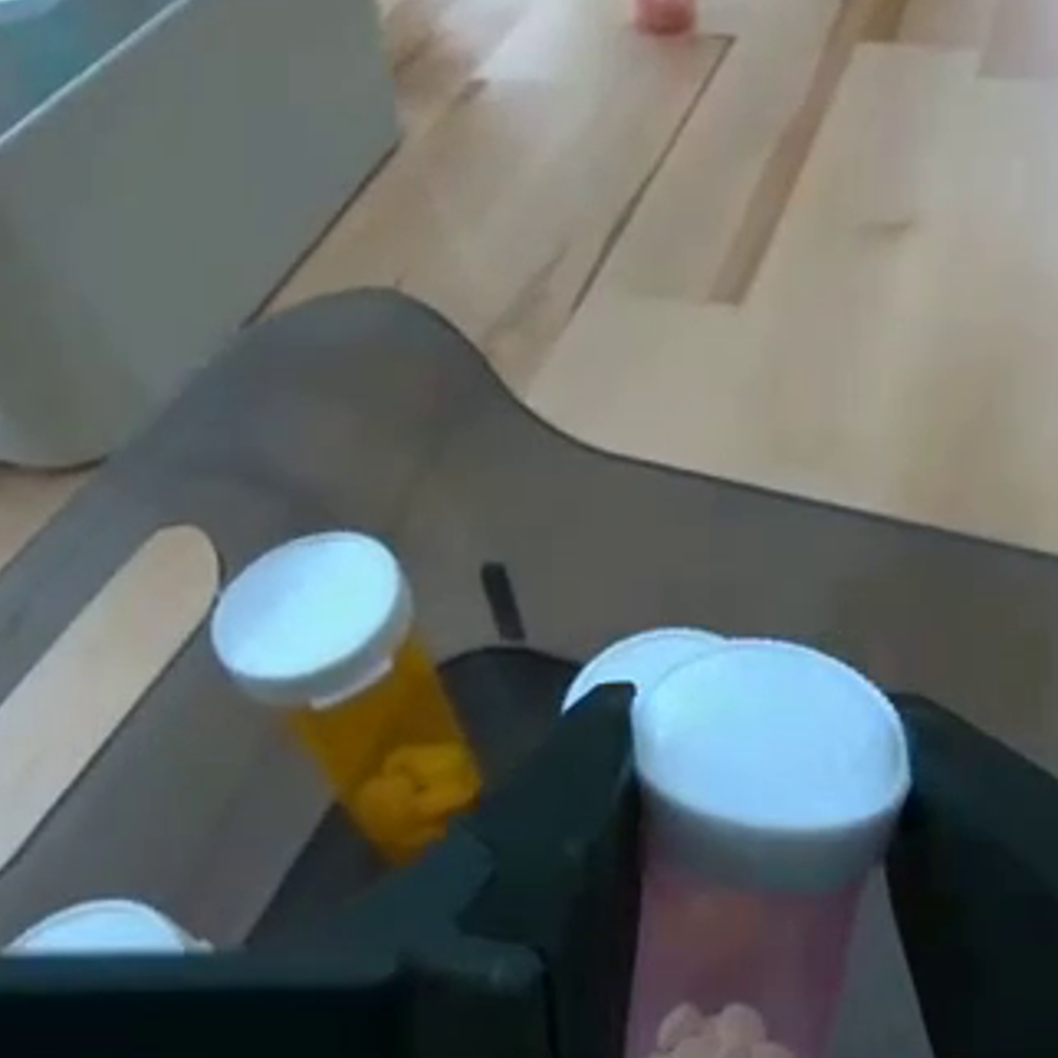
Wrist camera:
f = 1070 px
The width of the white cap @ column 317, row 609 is 2.6 cm.
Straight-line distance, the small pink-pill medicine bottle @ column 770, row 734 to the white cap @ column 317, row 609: 7.6 cm.
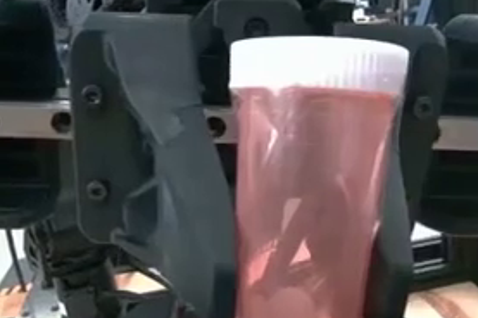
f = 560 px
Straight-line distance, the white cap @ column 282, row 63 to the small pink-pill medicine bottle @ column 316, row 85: 0.6 cm.
